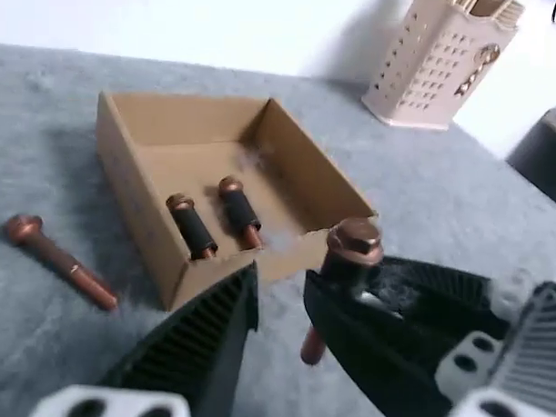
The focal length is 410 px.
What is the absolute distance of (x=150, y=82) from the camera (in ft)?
1.279

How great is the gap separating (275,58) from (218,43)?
0.081 metres

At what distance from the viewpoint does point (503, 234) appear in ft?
1.391

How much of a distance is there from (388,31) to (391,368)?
0.601m

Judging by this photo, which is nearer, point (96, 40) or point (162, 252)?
point (162, 252)

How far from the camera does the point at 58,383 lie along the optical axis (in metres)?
0.185

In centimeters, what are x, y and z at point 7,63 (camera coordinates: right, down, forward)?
(-21.9, -11.8, 33.5)

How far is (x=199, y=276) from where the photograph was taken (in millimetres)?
214

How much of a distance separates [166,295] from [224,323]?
131 mm

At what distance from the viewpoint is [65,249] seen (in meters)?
0.234

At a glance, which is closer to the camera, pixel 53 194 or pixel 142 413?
pixel 142 413

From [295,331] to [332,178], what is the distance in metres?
0.124

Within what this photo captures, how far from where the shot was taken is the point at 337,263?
13.3cm

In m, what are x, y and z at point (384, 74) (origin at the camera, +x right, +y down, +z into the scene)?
(0.145, -0.182, 0.557)

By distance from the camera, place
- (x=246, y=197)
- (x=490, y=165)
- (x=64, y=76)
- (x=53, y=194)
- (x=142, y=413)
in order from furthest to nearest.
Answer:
1. (x=490, y=165)
2. (x=64, y=76)
3. (x=246, y=197)
4. (x=53, y=194)
5. (x=142, y=413)

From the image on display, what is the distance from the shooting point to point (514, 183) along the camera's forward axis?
0.530m

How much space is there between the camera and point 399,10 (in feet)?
1.941
